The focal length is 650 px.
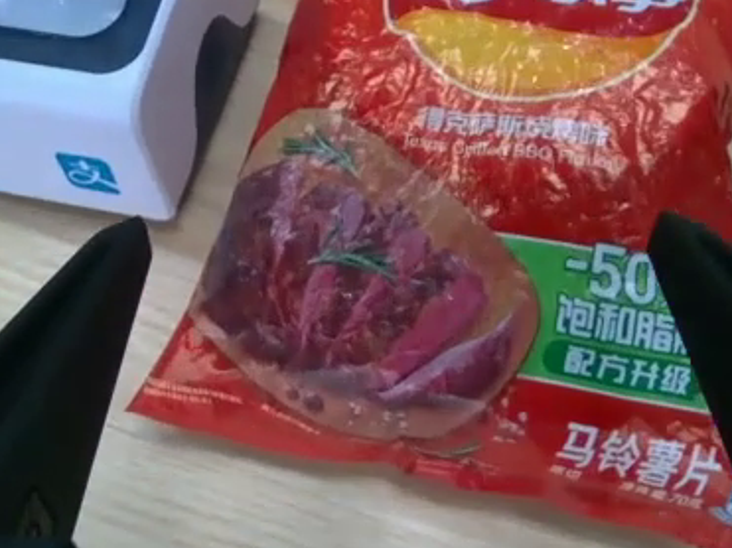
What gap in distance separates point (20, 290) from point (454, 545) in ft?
0.54

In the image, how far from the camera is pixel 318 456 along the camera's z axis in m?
0.18

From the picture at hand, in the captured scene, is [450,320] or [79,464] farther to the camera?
[450,320]

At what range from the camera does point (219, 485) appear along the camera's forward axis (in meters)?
0.20

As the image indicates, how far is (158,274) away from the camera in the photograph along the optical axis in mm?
222

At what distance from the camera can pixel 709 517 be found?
0.531ft

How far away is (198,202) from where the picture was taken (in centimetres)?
23.2

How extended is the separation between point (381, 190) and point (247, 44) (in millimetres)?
133

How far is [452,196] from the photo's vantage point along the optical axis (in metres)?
0.16

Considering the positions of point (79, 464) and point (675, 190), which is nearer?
point (79, 464)

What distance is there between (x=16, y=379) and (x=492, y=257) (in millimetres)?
107

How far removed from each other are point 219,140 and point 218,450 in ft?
0.37

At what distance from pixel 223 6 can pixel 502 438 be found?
17.4 cm

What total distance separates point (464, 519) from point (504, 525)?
0.037ft

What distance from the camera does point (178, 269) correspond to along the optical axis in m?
0.22

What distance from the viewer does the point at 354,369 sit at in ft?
0.53

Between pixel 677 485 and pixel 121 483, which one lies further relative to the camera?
pixel 121 483

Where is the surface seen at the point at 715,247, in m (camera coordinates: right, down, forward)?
(0.057, -0.004, 0.106)

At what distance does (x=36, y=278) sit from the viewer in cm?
22.1

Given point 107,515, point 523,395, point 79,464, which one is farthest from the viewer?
point 107,515

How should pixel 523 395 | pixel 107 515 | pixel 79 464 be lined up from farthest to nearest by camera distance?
1. pixel 107 515
2. pixel 523 395
3. pixel 79 464

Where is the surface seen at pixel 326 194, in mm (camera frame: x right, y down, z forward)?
(-10, -20, 168)

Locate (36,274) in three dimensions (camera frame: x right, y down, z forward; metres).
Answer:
(-0.113, 0.001, 0.221)
